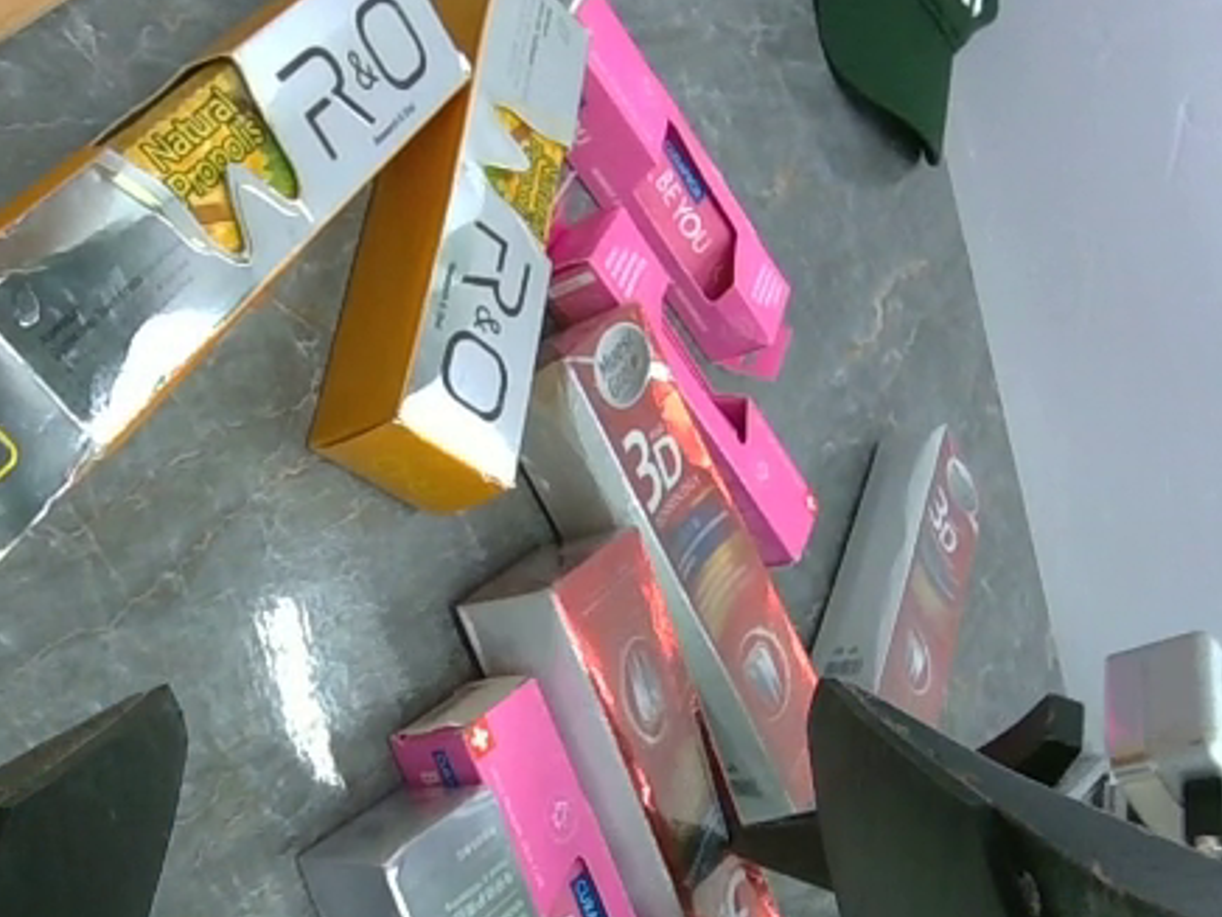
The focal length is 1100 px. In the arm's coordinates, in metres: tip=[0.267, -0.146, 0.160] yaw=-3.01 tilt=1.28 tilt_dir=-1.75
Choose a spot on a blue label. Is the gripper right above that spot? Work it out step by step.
Blue label: pixel (589, 904)
Going straight down, the gripper lands at: (37, 777)
Error right in the image ≈ 0.163 m
Error up in the image ≈ -0.031 m
Image right, in the arm's axes = (cos(yaw), sin(yaw)) = (cos(-3.01), sin(-3.01)) = (-0.991, -0.131)
Image up, in the arm's axes = (-sin(yaw), cos(yaw)) = (0.131, -0.991)
Move = error right × image right + error up × image up = 0.163 × (-0.991, -0.131) + (-0.031) × (0.131, -0.991) = (-0.166, 0.009) m
Goal = tip + move = (0.267, -0.146) + (-0.166, 0.009) = (0.101, -0.137) m
Distance to move = √((-0.166)² + 0.009²) = 0.166 m
Lined up (within 0.02 m)? 0.166 ≥ 0.02, so no
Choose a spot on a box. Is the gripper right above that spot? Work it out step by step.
Box: pixel (435, 349)
Going straight down, the gripper lands at: (37, 777)
Error right in the image ≈ 0.083 m
Error up in the image ≈ 0.122 m
Image right, in the arm's axes = (cos(yaw), sin(yaw)) = (cos(-3.01), sin(-3.01)) = (-0.991, -0.131)
Image up, in the arm's axes = (-sin(yaw), cos(yaw)) = (0.131, -0.991)
Move = error right × image right + error up × image up = 0.083 × (-0.991, -0.131) + 0.122 × (0.131, -0.991) = (-0.066, -0.132) m
Goal = tip + move = (0.267, -0.146) + (-0.066, -0.132) = (0.201, -0.278) m
Distance to move = √((-0.066)² + (-0.132)²) = 0.148 m
Lined up (within 0.02 m)? 0.148 ≥ 0.02, so no
